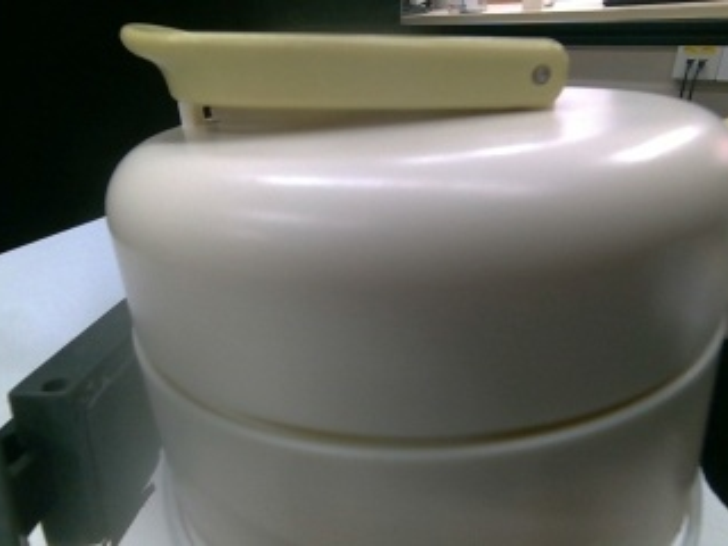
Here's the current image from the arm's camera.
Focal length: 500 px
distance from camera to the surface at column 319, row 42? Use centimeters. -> 5.1
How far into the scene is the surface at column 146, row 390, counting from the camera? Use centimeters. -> 6.6
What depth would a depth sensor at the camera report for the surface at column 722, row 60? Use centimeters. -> 103.7
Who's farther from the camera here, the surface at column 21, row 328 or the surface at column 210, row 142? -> surface at column 21, row 328
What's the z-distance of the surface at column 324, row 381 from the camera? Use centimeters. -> 4.7
